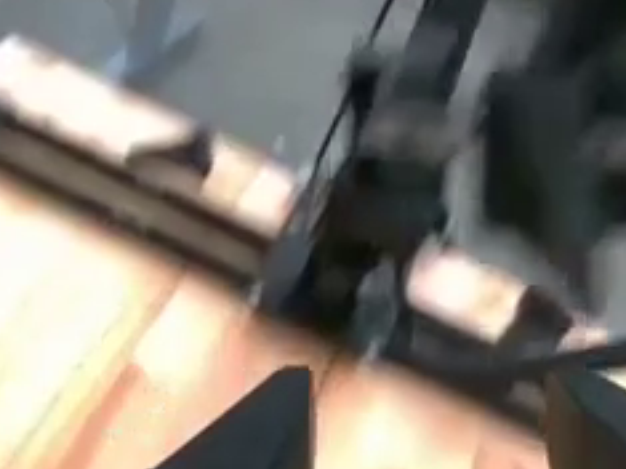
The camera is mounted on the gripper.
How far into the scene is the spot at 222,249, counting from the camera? 0.760 metres
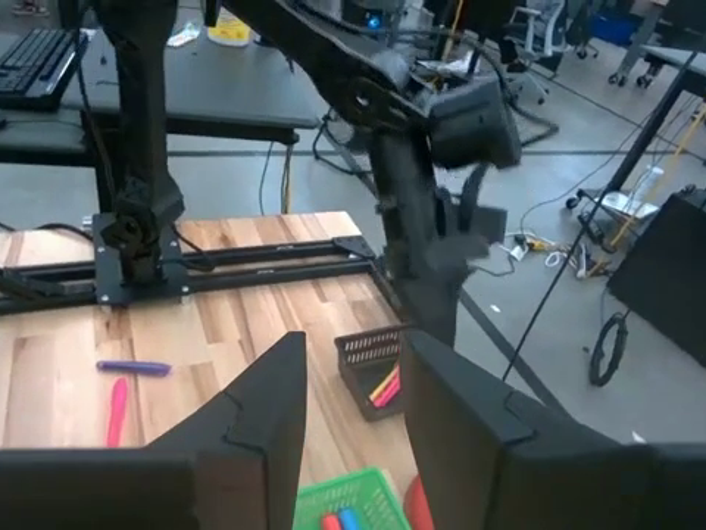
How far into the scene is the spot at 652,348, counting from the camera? 2.260 metres
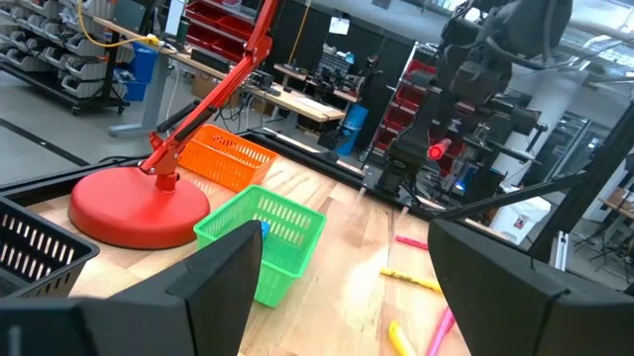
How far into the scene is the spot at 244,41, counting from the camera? 5.113 metres
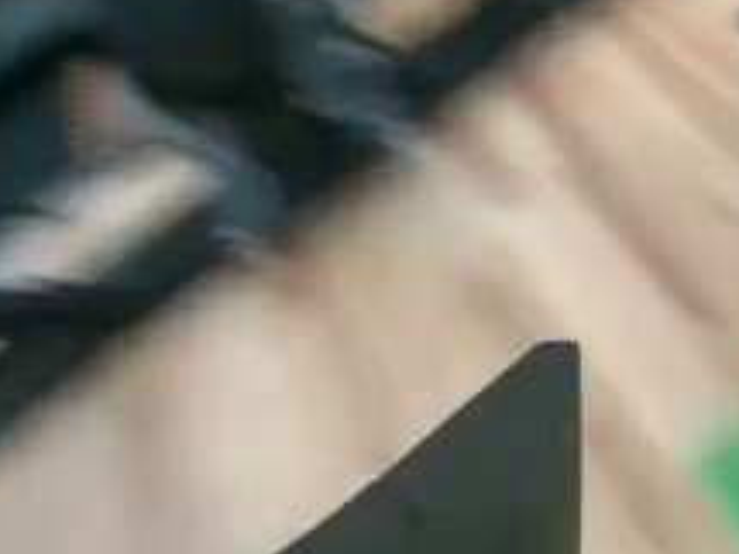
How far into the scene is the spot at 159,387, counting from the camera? 0.659 metres
